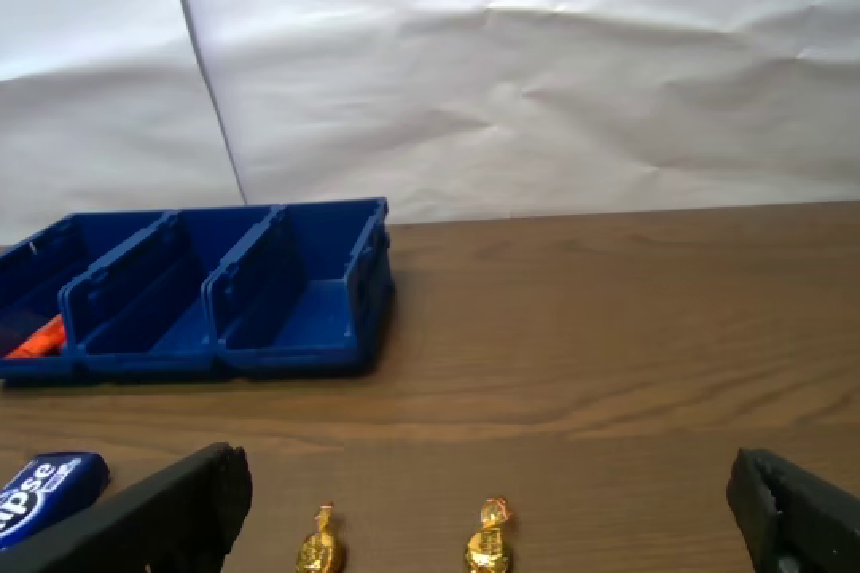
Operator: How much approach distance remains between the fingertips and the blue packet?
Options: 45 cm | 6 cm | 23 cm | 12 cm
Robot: 12 cm
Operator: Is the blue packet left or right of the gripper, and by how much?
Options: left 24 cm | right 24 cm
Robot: left 24 cm
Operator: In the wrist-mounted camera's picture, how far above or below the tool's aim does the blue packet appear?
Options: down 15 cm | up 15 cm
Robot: down 15 cm
